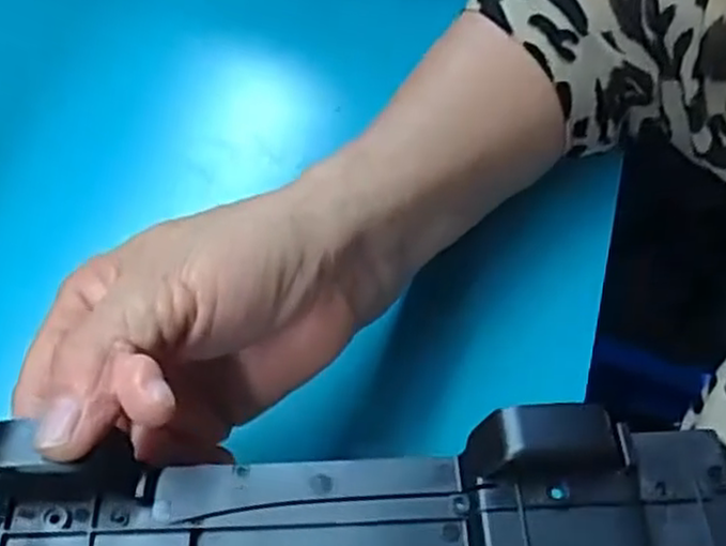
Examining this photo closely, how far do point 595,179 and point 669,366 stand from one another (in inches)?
14.27

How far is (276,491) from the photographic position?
0.202 meters

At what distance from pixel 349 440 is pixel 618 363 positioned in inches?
16.69

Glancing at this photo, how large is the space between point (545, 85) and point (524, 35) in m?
0.021

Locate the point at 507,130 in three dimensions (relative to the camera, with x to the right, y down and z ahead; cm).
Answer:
(5.2, -5.1, 28.9)

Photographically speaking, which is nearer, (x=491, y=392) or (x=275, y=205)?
(x=275, y=205)

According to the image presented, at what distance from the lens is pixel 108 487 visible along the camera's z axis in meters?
0.198

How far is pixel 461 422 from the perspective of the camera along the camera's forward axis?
314 mm

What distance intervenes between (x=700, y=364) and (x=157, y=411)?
57.0 centimetres

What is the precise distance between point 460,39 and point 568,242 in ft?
0.332

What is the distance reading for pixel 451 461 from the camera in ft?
0.677

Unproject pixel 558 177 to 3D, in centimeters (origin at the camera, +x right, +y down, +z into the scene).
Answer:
(8.5, -4.1, 34.6)

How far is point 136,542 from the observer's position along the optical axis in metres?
0.194

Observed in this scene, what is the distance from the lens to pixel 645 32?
31.7cm

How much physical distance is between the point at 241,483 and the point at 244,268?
0.192 feet

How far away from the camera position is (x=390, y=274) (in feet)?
0.872

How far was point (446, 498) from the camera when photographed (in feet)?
0.658

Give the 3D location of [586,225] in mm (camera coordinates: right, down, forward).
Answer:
(98, -20, 348)

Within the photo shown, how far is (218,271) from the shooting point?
213 mm
